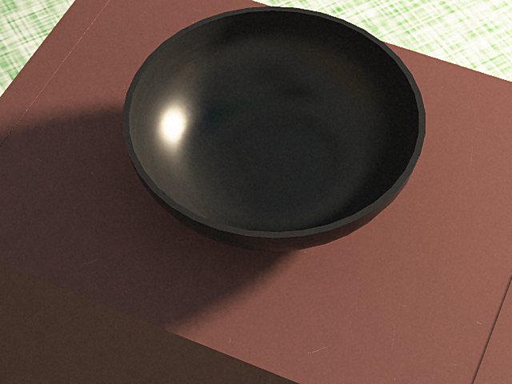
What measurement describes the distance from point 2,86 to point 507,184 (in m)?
0.732

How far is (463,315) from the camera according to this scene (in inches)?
19.75

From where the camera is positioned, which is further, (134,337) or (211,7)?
(211,7)

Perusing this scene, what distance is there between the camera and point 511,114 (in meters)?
0.572

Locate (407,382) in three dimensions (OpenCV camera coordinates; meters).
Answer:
(0.065, 0.081, 0.482)

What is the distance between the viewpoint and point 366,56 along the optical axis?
0.551m

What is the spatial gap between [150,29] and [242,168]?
0.110m

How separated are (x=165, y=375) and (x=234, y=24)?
17.4 cm

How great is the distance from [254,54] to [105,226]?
11.6cm

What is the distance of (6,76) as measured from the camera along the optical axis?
1.170 metres

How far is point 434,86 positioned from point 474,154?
4.7 centimetres

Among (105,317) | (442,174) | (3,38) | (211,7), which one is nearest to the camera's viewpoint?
(105,317)

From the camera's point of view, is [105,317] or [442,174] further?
[442,174]

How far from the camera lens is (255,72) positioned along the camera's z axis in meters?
0.569

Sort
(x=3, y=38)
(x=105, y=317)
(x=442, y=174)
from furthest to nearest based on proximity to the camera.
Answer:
1. (x=3, y=38)
2. (x=442, y=174)
3. (x=105, y=317)

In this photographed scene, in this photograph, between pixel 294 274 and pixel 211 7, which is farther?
pixel 211 7

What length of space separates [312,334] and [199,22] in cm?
16.3

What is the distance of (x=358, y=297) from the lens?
1.665ft

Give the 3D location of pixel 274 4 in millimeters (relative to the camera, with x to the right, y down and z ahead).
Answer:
(20, -204, 1232)

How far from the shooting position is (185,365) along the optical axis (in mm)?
517

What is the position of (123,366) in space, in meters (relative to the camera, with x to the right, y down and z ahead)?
(-0.064, 0.084, 0.547)

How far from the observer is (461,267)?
517 millimetres

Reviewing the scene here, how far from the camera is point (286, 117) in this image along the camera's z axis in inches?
22.24
